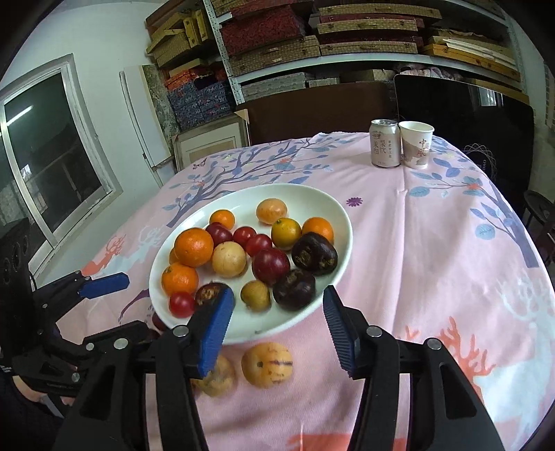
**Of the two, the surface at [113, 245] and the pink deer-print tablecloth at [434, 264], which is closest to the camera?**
I'd say the pink deer-print tablecloth at [434, 264].

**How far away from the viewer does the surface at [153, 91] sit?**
Around 1.118 metres.

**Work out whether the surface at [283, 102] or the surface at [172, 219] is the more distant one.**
The more distant is the surface at [283, 102].

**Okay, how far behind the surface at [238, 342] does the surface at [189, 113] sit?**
1.175 metres behind.

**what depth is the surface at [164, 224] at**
0.410 metres.

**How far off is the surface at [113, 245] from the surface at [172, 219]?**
~0.176 metres

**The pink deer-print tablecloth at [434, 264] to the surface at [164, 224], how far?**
0.470 metres or so.

